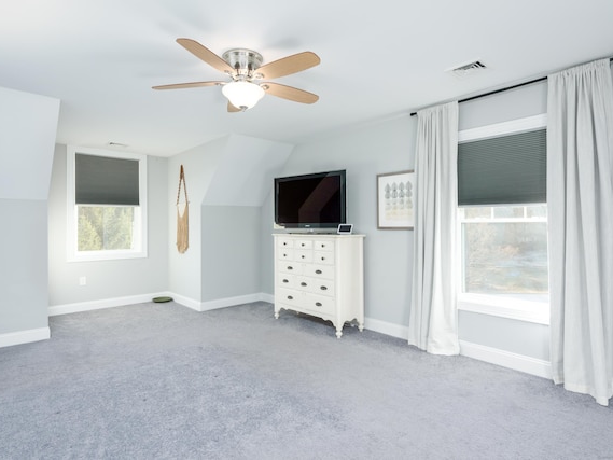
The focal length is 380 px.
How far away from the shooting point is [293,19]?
7.01 ft

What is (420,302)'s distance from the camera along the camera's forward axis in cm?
372

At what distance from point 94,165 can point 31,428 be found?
13.2 ft

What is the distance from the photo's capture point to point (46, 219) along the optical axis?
4.06 m

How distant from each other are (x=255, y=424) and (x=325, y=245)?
87.8 inches

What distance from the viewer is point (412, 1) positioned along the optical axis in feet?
6.51

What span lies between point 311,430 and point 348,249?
2.22 m

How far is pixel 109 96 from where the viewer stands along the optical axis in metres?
3.29

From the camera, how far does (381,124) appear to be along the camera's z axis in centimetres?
422

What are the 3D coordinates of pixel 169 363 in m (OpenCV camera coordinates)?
(-1.21, 1.18, 3.31)

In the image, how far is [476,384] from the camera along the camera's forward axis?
2924 mm

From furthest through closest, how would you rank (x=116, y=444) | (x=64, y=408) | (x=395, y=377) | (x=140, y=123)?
1. (x=140, y=123)
2. (x=395, y=377)
3. (x=64, y=408)
4. (x=116, y=444)

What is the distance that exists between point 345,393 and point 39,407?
2.10 m

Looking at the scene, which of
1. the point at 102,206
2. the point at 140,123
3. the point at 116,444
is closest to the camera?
the point at 116,444

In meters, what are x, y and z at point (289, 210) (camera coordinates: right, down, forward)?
(-0.23, -0.25, 4.95)

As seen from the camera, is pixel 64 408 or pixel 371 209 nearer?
pixel 64 408

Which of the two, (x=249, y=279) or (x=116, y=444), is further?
(x=249, y=279)

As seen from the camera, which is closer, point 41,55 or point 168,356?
point 41,55

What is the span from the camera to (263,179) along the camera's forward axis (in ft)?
18.5

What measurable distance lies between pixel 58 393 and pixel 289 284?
8.47ft

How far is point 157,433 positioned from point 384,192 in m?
3.09

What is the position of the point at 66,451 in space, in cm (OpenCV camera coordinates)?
(-131, 121, 203)

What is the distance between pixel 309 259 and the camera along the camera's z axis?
4.42m
